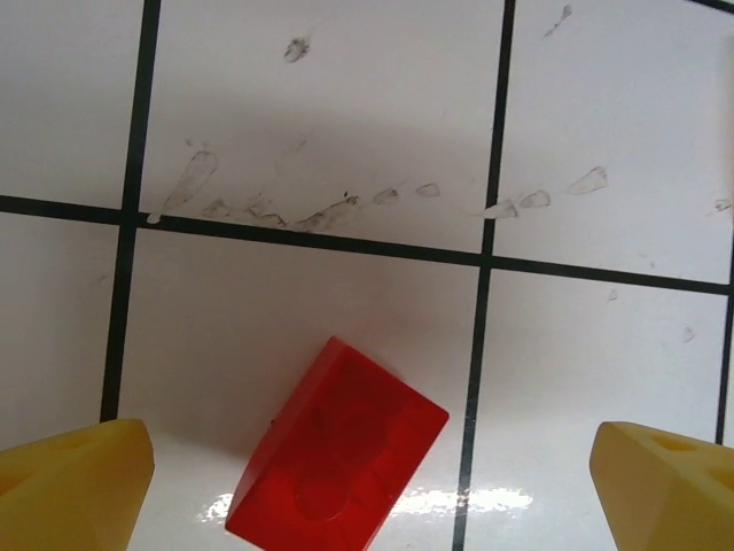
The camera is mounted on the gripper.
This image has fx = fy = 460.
- Depth comparison between point column 509, row 392 and the red brick at column 338, row 459: which is farther?
- point column 509, row 392
- What's the length of the vector from the white tiled worktop at column 321, row 103 to the red brick at column 338, row 459 (cm)?
- 9.2 cm
- If I'm looking through this camera, how far away is the white tiled worktop at column 321, row 103 (cm)?
- 12.5 cm
